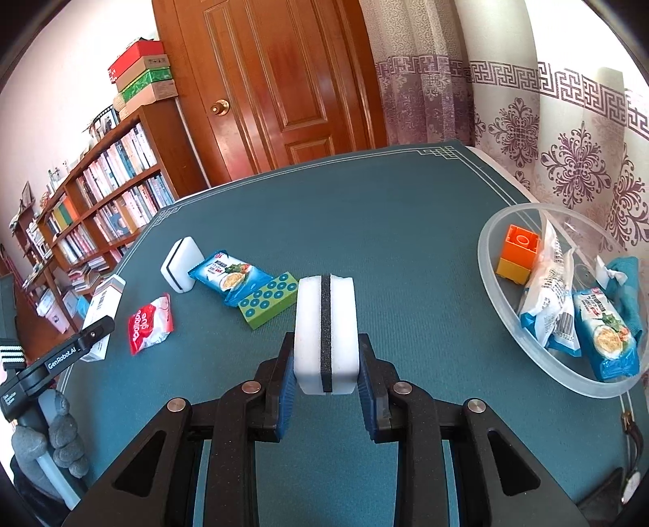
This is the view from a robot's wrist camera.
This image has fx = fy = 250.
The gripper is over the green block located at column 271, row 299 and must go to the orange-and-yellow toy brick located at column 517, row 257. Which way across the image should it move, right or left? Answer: Right
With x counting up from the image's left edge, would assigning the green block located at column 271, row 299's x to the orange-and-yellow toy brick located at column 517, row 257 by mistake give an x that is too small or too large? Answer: Too small
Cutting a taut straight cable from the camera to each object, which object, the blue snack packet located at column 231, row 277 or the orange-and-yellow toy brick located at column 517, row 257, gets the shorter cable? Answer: The orange-and-yellow toy brick
